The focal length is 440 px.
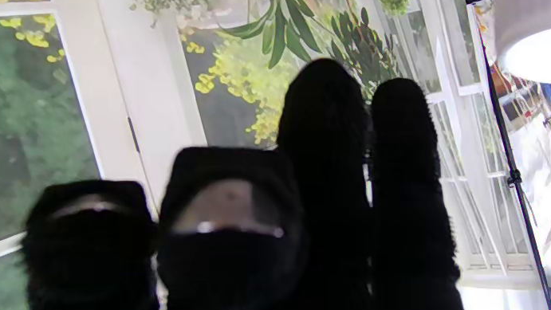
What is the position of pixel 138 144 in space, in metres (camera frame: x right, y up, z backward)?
(-0.151, 0.012, -0.483)

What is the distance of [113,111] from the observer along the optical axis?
466 mm

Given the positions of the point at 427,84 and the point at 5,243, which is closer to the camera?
the point at 5,243

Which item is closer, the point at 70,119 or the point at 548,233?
the point at 70,119

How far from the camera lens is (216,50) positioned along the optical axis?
565 millimetres

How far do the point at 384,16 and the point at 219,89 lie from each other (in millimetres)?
574

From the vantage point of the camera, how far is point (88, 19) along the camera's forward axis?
451 mm

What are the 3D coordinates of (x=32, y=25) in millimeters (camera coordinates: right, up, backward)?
(-234, 125, -415)

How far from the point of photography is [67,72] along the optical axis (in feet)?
1.427

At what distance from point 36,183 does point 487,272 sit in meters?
1.040

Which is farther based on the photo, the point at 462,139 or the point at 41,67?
the point at 462,139

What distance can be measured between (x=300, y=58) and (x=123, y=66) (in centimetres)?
29.8

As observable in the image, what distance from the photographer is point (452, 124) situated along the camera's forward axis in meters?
1.107

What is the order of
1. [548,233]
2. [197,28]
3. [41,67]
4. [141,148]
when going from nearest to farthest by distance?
1. [41,67]
2. [141,148]
3. [197,28]
4. [548,233]

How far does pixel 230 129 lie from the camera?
1.898 ft

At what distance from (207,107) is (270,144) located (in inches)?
4.68

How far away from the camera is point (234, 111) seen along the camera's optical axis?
584 mm

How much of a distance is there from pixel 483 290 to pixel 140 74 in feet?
3.128

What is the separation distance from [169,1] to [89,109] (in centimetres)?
16.6

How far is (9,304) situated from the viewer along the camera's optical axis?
1.276 feet

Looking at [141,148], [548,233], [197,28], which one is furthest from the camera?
[548,233]

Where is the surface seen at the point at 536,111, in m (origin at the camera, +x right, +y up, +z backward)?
(1.283, 0.217, -2.110)

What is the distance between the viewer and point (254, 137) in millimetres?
609
